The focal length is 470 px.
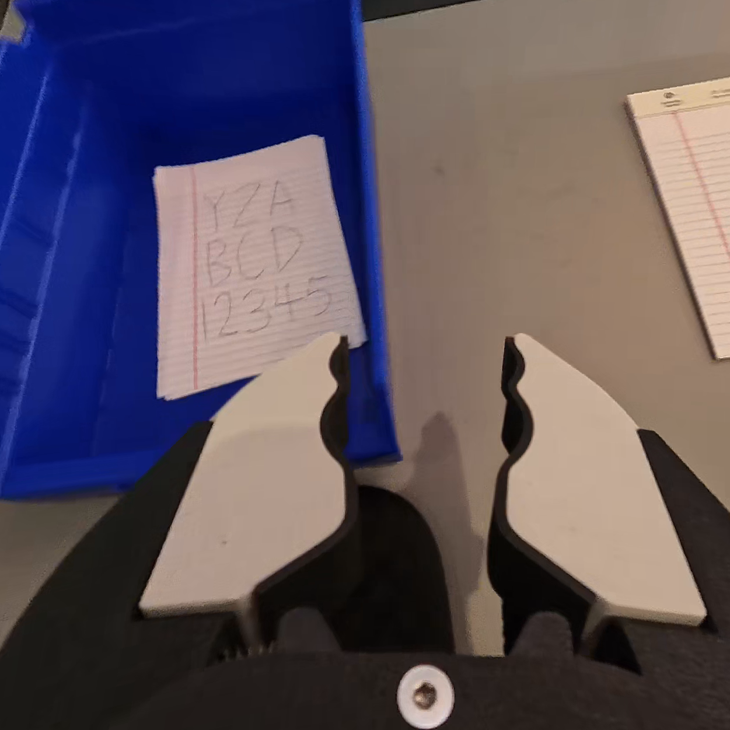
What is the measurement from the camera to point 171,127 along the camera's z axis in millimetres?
394

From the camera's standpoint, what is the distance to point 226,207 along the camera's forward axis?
0.357 m

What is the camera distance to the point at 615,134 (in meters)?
0.308

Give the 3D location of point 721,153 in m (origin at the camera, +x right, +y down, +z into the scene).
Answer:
(0.237, -0.140, 0.281)

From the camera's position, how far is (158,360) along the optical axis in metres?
0.324

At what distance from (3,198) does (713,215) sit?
41.2 centimetres

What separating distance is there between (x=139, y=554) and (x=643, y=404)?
25.2 centimetres

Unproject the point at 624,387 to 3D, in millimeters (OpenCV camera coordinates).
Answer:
(148, 13, 247)

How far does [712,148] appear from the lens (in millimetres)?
284

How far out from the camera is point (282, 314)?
12.37 inches

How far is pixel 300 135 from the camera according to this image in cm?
36.9

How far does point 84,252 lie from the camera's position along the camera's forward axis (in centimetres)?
32.9

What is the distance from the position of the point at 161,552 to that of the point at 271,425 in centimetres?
2.9

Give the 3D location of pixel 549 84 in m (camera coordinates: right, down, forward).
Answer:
(0.140, -0.210, 0.337)

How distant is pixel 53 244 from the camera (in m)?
0.309
